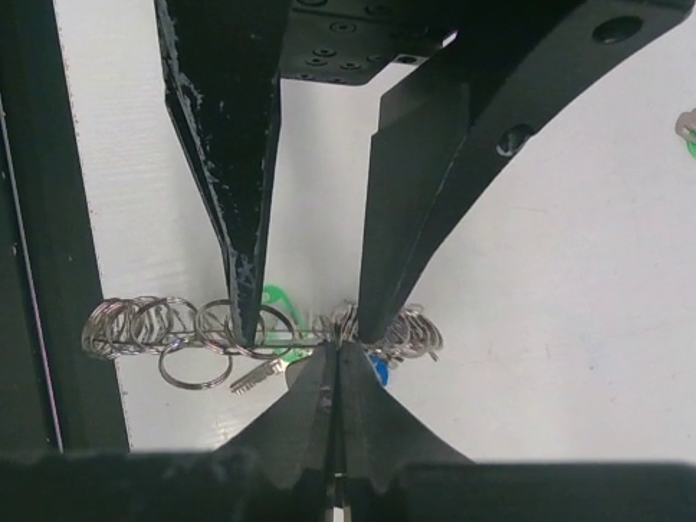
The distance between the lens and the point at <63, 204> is 30.3 cm.
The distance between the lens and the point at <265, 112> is 10.8 cm.
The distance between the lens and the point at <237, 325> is 15.8 cm.
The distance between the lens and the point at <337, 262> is 34.0 cm.
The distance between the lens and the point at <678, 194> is 41.4 cm.
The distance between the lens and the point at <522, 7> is 10.6 cm.
